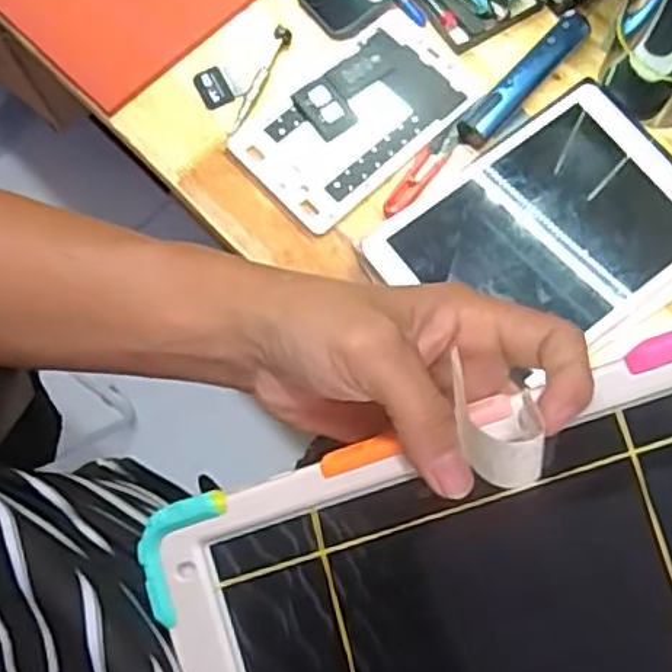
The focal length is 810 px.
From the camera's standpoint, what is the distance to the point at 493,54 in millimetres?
716

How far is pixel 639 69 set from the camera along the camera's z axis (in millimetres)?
645

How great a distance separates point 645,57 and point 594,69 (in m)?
0.070

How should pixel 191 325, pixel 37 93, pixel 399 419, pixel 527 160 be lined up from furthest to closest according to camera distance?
pixel 37 93, pixel 527 160, pixel 191 325, pixel 399 419

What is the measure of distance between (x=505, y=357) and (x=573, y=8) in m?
0.513

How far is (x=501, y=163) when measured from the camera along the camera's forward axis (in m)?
0.650

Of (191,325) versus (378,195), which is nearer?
(191,325)

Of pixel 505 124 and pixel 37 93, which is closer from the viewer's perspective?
pixel 505 124

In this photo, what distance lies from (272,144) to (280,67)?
0.076 meters

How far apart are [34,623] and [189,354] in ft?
0.372

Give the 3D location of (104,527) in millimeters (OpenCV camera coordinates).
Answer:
(-105, 87, 379)

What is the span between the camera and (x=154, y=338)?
0.337m

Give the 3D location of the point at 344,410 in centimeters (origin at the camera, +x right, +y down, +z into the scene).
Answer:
(0.4, 3.0, 33.2)

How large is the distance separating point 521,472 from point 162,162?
52.6 centimetres

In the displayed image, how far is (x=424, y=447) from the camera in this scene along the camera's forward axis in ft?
0.955

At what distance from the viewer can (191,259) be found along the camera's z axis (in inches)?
13.32

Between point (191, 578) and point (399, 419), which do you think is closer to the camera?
point (399, 419)

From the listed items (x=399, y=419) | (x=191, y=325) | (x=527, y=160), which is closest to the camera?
(x=399, y=419)

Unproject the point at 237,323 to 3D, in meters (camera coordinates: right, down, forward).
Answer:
(-0.038, -0.005, 0.321)

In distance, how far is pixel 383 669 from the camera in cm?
49.6

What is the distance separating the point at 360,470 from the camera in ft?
1.038

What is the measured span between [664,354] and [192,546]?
0.659 feet

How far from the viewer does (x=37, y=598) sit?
0.298 metres
